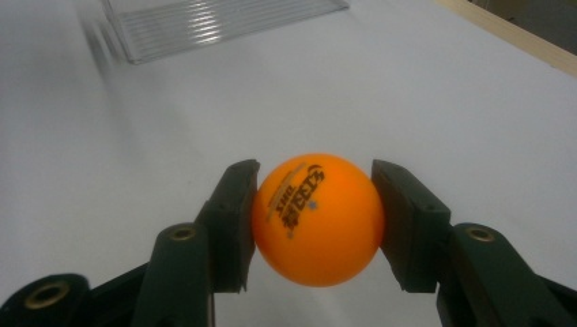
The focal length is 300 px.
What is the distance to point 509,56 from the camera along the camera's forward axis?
30.4cm

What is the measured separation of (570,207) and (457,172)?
0.239 feet

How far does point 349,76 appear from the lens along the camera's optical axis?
0.883 feet

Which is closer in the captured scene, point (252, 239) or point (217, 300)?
point (252, 239)

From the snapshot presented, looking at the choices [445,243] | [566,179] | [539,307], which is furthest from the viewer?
[566,179]

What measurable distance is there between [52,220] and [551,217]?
312 millimetres

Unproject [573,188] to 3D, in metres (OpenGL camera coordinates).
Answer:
(0.200, -0.018, -0.206)

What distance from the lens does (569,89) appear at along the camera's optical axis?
0.900 feet

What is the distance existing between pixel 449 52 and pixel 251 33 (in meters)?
0.206

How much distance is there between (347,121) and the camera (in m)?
0.234

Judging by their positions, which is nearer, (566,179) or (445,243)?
(445,243)

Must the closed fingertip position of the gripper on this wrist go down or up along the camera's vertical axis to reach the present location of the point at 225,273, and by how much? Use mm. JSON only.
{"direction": "down", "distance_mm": 20}

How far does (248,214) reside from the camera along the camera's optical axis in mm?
80

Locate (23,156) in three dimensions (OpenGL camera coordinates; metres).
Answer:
(-0.179, 0.005, -0.199)

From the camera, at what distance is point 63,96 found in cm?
23.4

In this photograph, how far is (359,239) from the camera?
7.6cm

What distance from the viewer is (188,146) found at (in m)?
0.211

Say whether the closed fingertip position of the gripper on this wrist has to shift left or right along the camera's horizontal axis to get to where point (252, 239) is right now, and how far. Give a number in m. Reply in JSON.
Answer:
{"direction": "left", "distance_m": 0.019}

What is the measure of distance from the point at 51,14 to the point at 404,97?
362 mm

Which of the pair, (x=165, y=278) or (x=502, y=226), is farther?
(x=502, y=226)

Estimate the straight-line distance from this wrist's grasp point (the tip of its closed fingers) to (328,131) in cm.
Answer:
12.1

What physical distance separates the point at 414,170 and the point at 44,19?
1.240 ft

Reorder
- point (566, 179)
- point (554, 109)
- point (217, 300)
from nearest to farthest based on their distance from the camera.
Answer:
1. point (217, 300)
2. point (566, 179)
3. point (554, 109)

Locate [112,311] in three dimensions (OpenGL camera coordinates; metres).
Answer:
(-0.036, -0.031, -0.061)

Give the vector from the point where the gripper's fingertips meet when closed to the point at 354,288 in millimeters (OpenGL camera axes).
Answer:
(27, -61, -47)

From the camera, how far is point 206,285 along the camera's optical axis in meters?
0.053

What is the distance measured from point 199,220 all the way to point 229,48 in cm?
25.0
